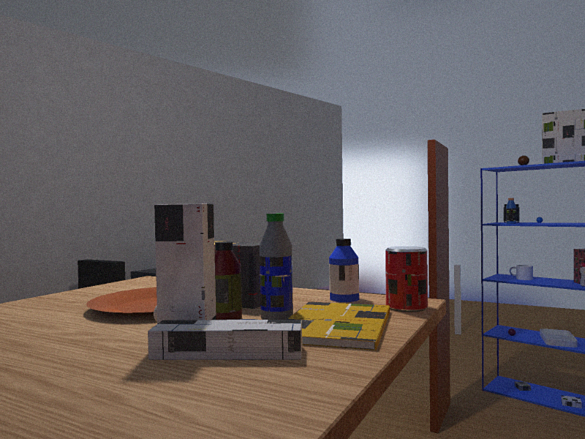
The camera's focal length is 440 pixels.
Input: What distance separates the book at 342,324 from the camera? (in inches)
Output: about 26 inches
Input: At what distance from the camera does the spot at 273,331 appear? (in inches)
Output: about 21 inches
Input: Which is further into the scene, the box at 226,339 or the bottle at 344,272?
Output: the bottle
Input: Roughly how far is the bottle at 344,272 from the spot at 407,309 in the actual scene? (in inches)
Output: about 6 inches
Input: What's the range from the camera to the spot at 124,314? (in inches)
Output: about 31 inches
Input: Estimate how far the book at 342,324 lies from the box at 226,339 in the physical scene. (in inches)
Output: about 8 inches
